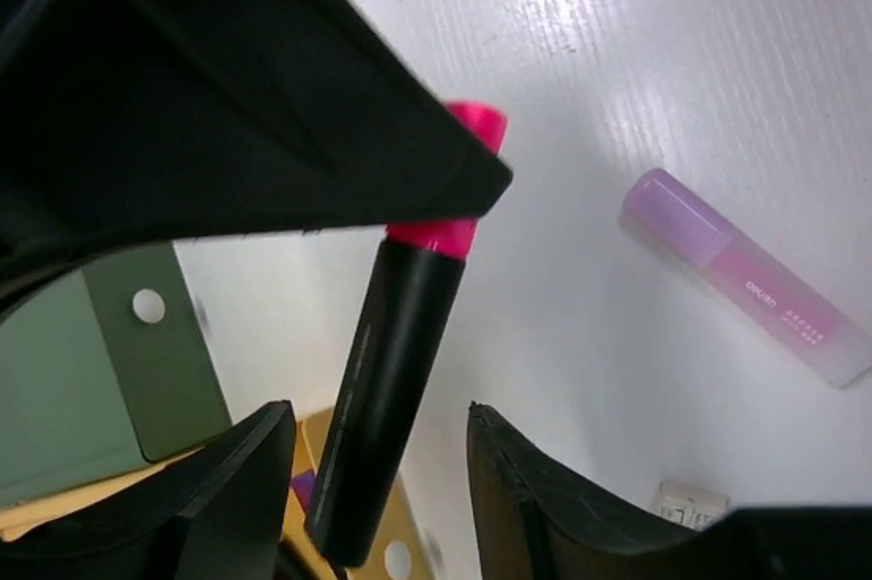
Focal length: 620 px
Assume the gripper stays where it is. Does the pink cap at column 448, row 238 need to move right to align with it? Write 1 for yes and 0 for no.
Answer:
0
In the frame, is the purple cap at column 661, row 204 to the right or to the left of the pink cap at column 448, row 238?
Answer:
Right
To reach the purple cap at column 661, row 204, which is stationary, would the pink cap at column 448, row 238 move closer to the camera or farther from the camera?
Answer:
Farther
